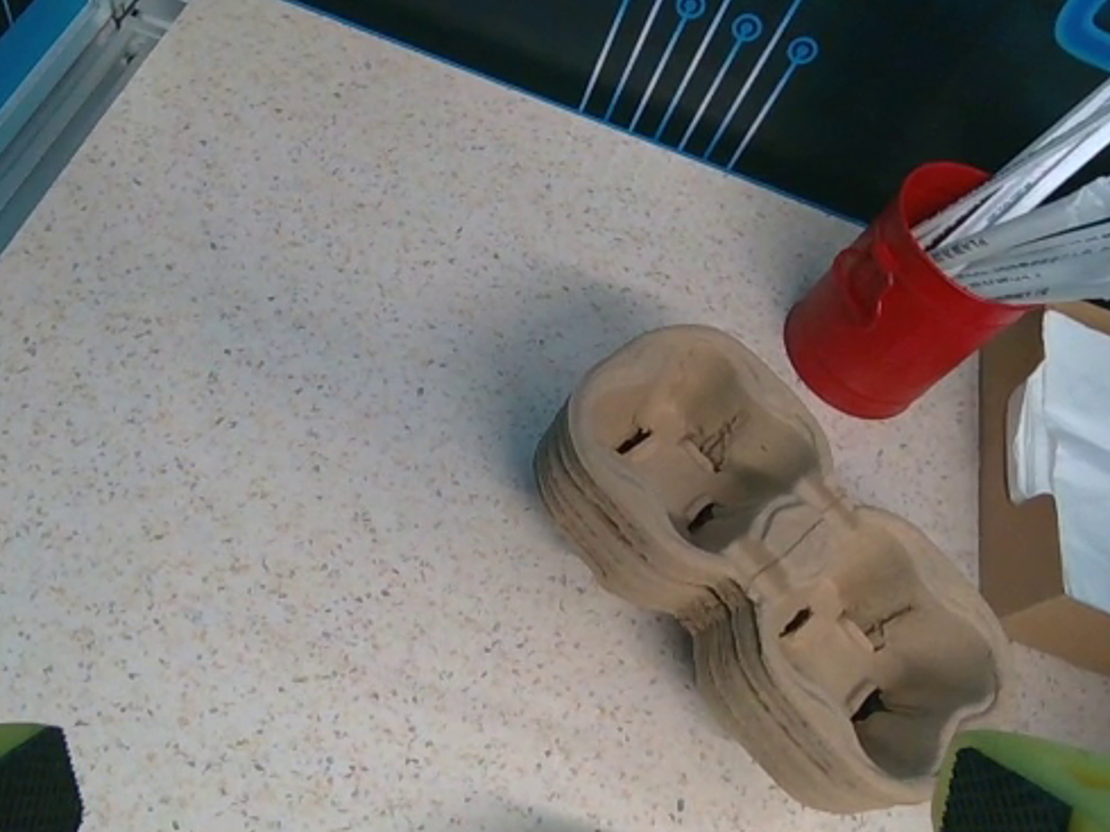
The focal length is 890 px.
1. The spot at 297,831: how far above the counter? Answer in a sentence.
Its height is 0.0 cm.
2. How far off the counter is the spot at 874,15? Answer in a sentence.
It's 12.0 cm up.
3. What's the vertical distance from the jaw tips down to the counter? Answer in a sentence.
The tips are 29.6 cm up.
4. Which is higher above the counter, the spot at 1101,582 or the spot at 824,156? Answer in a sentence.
It's the spot at 1101,582.
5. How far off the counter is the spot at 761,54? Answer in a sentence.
It's 7.3 cm up.
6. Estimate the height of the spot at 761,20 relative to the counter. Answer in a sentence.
Its height is 9.2 cm.
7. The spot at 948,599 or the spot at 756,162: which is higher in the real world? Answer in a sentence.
It's the spot at 948,599.
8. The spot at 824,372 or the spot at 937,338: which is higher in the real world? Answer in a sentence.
The spot at 937,338 is higher.
